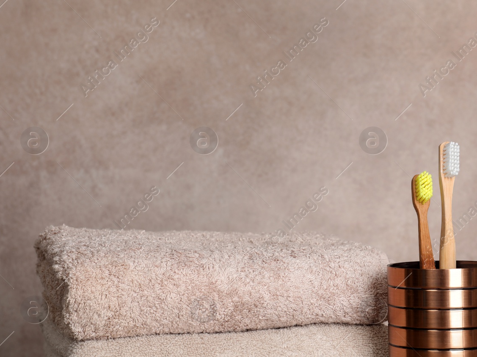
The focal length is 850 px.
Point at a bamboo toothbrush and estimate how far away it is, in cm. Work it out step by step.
Position in the image: (447, 199)
Edge pixels: (446, 268), (448, 141)
Size in pixels = √((448 - 446)² + (268 - 141)²) = 127 px
True size ≈ 11.4 cm
Distance = focal length · true size / size in pixels = 850 · 11.4 / 127 = 76.3 cm
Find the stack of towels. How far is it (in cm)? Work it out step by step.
Position in the image: (210, 323)
Edge pixels: (43, 323), (384, 325)
Size in pixels = √((384 - 43)² + (325 - 323)²) = 341 px
True size ≈ 30.6 cm
Distance = focal length · true size / size in pixels = 850 · 30.6 / 341 = 76.3 cm
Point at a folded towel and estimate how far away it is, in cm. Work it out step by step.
Position in the image: (205, 282)
Edge pixels: (40, 277), (384, 282)
Size in pixels = √((384 - 40)² + (282 - 277)²) = 344 px
True size ≈ 30.9 cm
Distance = focal length · true size / size in pixels = 850 · 30.9 / 344 = 76.4 cm
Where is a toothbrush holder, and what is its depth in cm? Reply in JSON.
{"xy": [443, 345], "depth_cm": 73.1}
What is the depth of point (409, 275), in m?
0.741
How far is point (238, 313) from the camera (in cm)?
75.8
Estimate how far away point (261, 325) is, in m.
0.773
